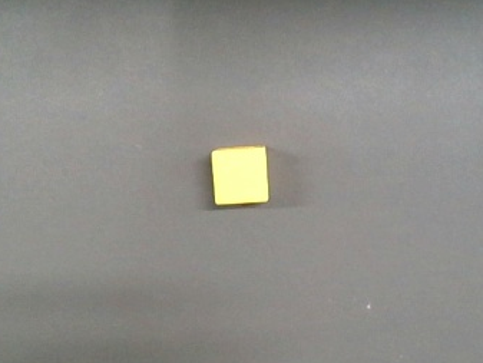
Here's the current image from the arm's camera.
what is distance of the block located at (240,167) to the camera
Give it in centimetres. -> Approximately 51 centimetres
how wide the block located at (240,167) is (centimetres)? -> Approximately 5 centimetres
